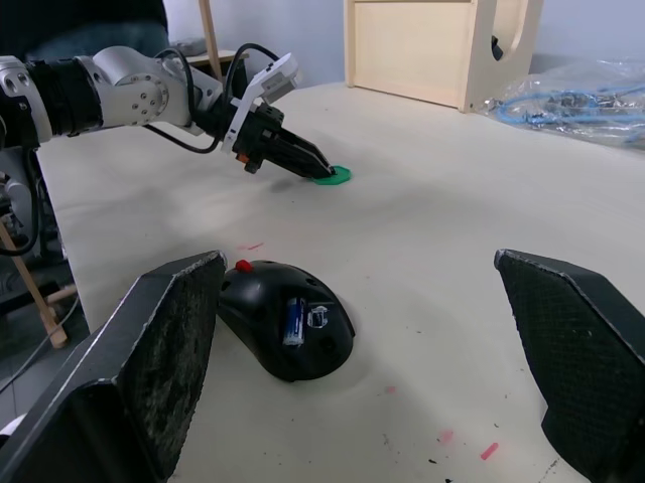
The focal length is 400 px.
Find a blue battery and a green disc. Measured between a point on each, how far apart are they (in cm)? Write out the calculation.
Blue battery: at (296, 304), depth ≈ 23.2 cm
Green disc: at (344, 175), depth ≈ 43.4 cm
Offset in the image plane ≈ 11.5 cm
Depth offset = 43.4 - 23.2 = 20.2 cm
Total distance = √(offset in the image plane² + depth offset²) = √(11.5² + 20.2²) = 23.2 cm
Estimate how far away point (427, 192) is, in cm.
40.2
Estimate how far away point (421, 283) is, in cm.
27.7
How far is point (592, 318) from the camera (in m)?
0.067
